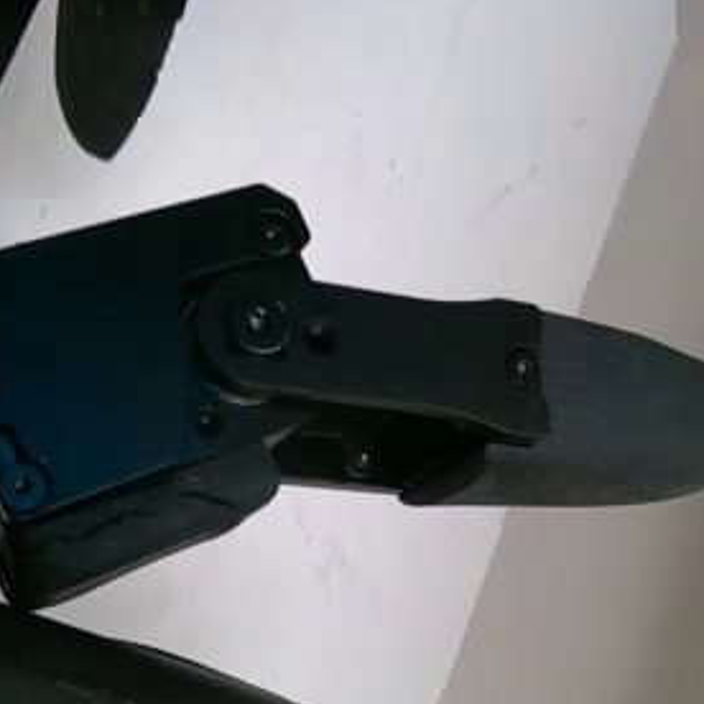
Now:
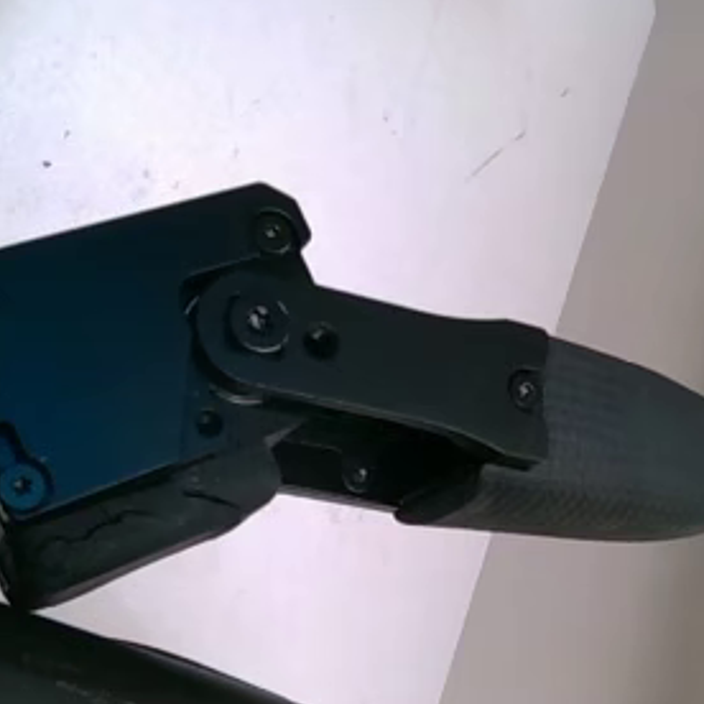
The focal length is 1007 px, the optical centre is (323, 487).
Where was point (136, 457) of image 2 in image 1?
on the gripper
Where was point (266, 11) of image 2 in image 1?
[271, 68]
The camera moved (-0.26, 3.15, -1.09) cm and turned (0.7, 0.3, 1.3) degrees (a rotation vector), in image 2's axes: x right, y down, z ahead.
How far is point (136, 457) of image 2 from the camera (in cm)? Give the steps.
In image 1: it moves with the camera, so can't triangulate
Estimated depth ≈ 8.2 cm
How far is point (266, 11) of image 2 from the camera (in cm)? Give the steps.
In image 1: (271, 68)
Lens distortion: small
With the camera's turn undone = (271, 68) rotated by (-0.7, -0.3, -1.3) degrees = (257, 84)
Parallax in y = 84 - 11 = 73 px
Pixels from centre = 84 - 487 = -403 px
Depth = (focal length · move down - pixels from centre · move ahead) / parallax = (1007 · 3.15 - (-403) · (-1.09)) / 73 = (3172.05 - 439.27) / 73 = 2732.78 / 73 = 37.4 cm
